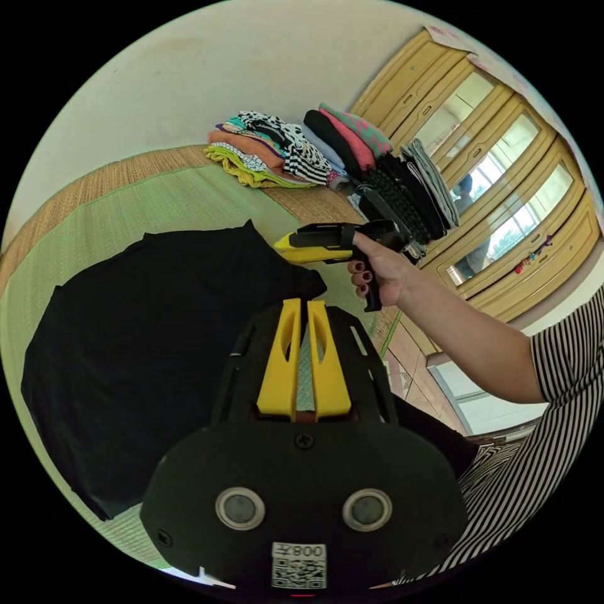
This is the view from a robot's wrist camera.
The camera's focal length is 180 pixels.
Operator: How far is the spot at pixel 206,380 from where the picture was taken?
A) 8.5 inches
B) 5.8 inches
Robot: A) 8.5 inches
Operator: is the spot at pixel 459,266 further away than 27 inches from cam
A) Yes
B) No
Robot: A) Yes
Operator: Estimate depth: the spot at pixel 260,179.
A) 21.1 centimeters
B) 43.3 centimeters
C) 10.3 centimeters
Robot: B) 43.3 centimeters
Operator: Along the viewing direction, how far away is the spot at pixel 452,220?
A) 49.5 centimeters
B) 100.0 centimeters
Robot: A) 49.5 centimeters
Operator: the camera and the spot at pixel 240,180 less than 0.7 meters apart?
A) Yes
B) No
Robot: A) Yes
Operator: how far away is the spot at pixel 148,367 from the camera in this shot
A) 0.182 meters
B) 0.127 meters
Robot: A) 0.182 meters
